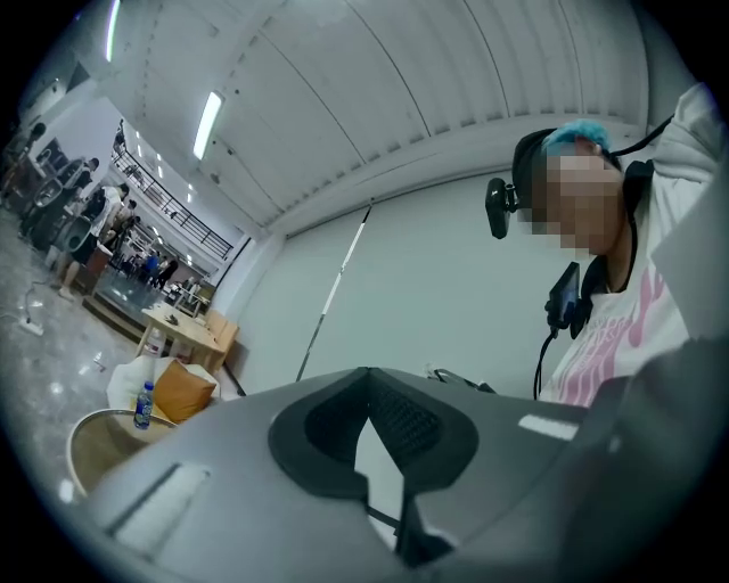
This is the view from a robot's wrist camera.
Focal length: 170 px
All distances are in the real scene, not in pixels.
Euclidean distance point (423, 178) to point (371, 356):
1532 millimetres
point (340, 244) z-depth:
1583 millimetres
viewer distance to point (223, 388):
1171 millimetres
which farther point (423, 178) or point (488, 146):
point (423, 178)
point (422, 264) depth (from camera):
938 millimetres
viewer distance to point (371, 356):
791 millimetres
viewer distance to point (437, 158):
1198 millimetres
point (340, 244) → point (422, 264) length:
901 millimetres
